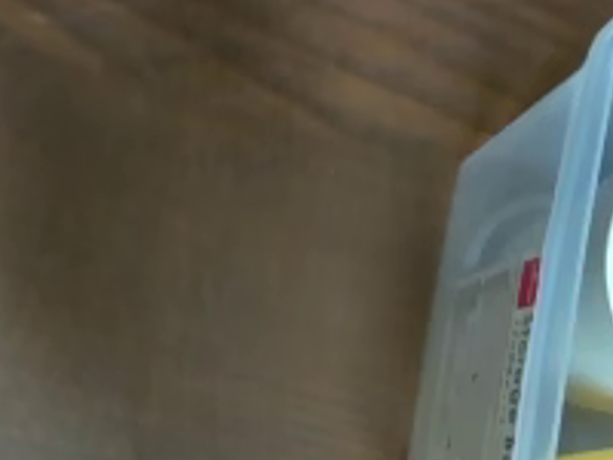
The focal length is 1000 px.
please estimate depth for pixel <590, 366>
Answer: 0.240 meters
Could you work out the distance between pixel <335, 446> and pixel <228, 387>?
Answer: 0.038 meters
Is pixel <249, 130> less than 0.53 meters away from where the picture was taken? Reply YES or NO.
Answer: YES
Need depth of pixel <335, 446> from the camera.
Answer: 0.307 meters
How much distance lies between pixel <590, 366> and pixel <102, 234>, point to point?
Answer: 0.141 meters
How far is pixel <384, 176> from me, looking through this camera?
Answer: 0.327 meters
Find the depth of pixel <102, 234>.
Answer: 0.297 meters
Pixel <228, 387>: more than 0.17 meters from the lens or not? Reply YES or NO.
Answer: YES
